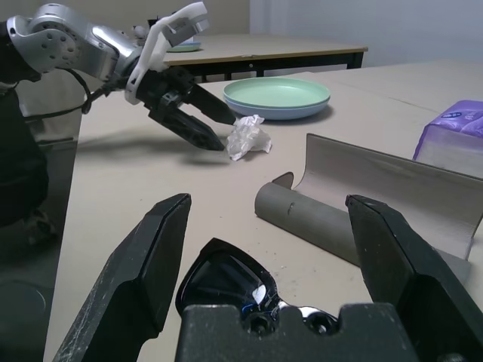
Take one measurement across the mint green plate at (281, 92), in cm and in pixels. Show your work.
Real size ≈ 18.7 cm
Edges: (224, 92), (329, 92)
Size in the image = 329 - 224 = 105 px
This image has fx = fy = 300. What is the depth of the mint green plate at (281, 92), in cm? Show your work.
Depth = focal length × real size / size in the image = 300 × 18.7 / 105 = 53.4 cm
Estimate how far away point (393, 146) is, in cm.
39.1
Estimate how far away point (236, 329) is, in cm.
5.8
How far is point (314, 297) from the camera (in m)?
0.184
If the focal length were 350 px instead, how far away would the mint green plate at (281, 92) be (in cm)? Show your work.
Depth = focal length × real size / size in the image = 350 × 18.7 / 105 = 62.3 cm
